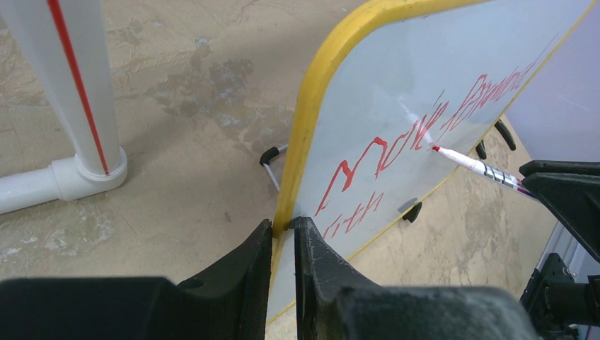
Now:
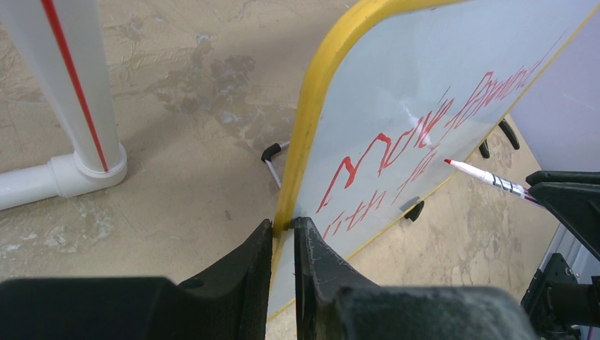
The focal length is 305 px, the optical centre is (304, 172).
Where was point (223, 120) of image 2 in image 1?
[222, 123]
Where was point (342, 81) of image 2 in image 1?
[341, 85]
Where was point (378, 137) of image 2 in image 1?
[375, 141]
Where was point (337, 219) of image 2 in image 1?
[336, 221]
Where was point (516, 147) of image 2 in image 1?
[513, 148]
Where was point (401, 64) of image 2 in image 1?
[398, 68]
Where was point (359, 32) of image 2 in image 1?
[358, 38]
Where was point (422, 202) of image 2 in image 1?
[419, 203]
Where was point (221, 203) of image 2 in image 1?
[220, 205]
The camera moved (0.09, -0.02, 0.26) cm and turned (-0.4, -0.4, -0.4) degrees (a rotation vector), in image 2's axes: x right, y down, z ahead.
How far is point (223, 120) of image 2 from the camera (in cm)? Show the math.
Match in image 1: (222, 123)
Lens distortion: small
With the camera's turn undone = (222, 123) rotated by (0.4, 0.4, 0.4) degrees = (225, 120)
Shift in x = 225 - 223 = 2 px, too small to triangulate
Depth by eye: about 33.2 cm
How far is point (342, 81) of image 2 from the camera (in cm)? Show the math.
Match in image 1: (341, 85)
Lens distortion: small
With the camera's turn undone = (341, 85) rotated by (0.4, 0.4, 0.4) degrees = (344, 83)
Shift in x = 344 - 342 = 2 px, too small to triangulate
Depth by eye: about 8.9 cm
